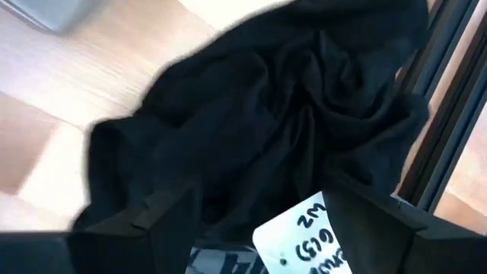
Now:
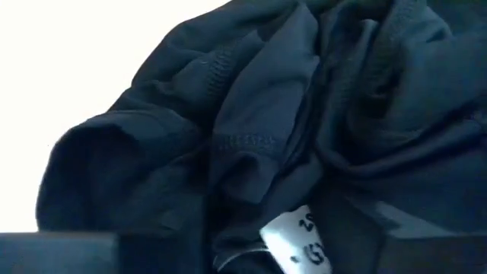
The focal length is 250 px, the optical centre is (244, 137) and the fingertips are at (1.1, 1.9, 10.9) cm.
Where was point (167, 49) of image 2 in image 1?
[162, 81]
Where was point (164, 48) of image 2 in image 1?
[161, 80]
